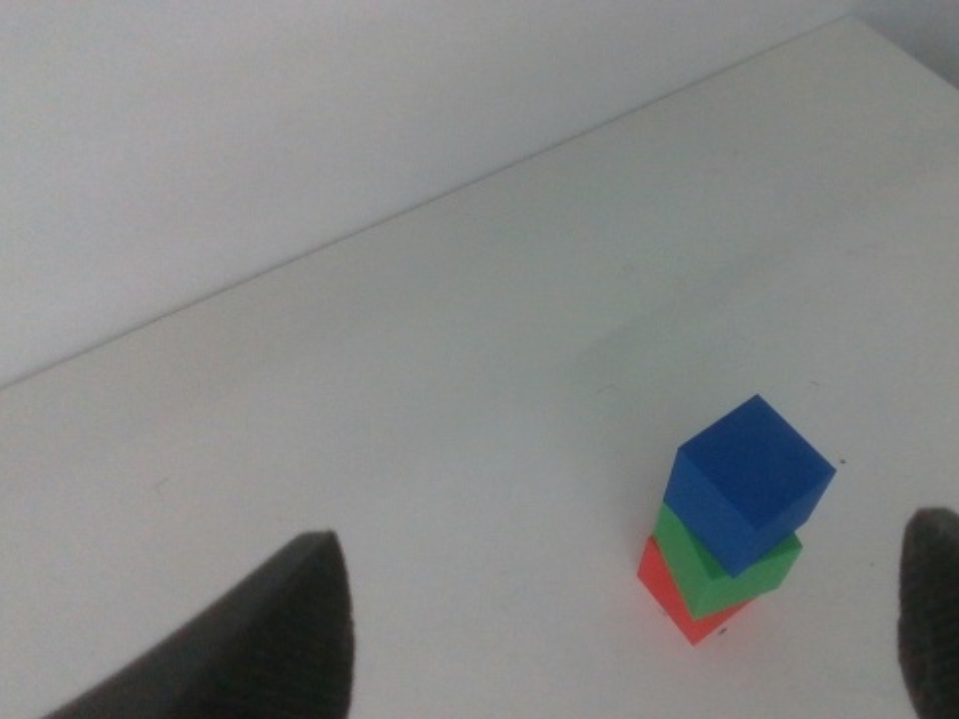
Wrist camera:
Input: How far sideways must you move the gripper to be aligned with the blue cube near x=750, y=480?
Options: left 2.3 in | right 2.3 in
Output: right 2.3 in
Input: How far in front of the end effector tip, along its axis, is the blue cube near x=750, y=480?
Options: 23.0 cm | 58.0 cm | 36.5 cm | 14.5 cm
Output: 23.0 cm
